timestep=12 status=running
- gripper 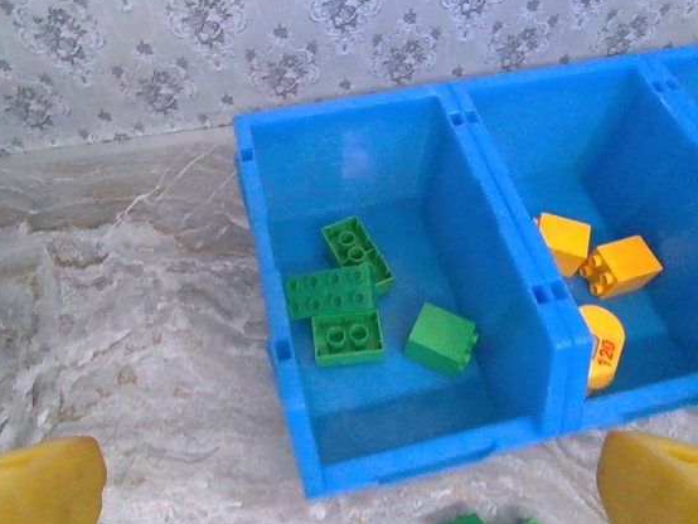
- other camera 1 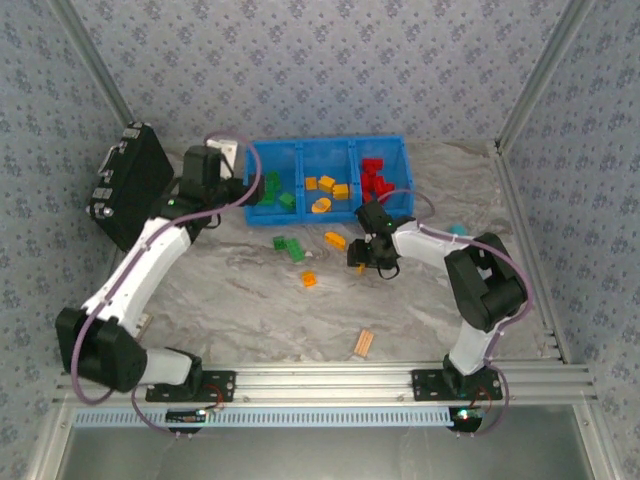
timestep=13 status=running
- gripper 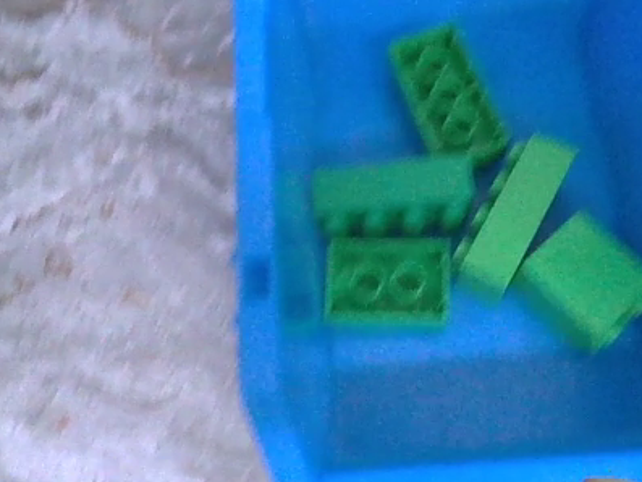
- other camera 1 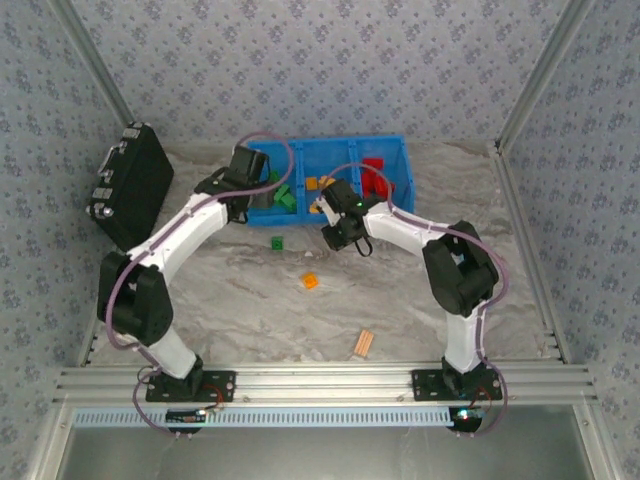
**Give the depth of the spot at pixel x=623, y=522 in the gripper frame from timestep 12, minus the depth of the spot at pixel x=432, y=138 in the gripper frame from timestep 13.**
-18.5 cm

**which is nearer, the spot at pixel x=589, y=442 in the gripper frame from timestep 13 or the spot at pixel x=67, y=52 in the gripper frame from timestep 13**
the spot at pixel x=589, y=442 in the gripper frame from timestep 13

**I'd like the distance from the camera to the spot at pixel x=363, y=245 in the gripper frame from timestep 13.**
25.5 cm

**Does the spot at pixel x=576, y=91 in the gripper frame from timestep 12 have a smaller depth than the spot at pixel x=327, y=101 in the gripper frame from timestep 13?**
no

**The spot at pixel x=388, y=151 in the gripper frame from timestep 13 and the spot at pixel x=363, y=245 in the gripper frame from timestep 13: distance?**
6.0 cm

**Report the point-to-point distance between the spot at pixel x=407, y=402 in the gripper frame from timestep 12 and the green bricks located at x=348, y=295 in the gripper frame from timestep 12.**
8.6 cm

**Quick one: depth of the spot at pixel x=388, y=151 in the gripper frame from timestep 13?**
29.5 cm

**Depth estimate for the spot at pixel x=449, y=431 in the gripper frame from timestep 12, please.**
33.7 cm

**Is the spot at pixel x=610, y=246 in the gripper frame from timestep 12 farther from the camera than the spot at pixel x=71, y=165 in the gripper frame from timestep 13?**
yes

